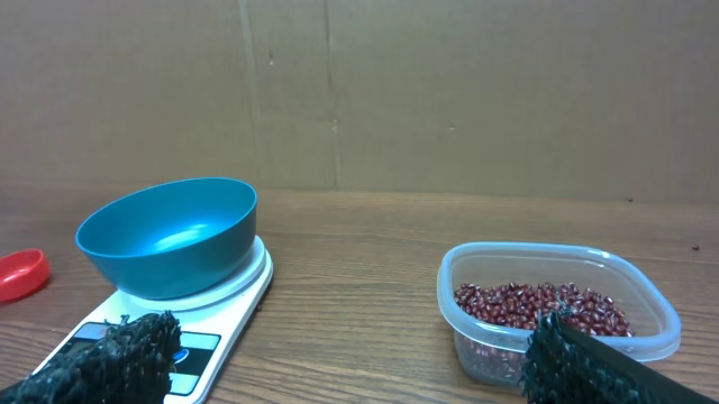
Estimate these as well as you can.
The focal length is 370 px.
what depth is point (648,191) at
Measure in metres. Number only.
0.551
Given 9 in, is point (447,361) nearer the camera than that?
Nope
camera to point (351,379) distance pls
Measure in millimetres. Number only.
298
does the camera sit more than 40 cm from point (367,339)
Nope
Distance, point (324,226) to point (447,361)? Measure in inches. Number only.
11.0
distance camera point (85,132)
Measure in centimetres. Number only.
72.4
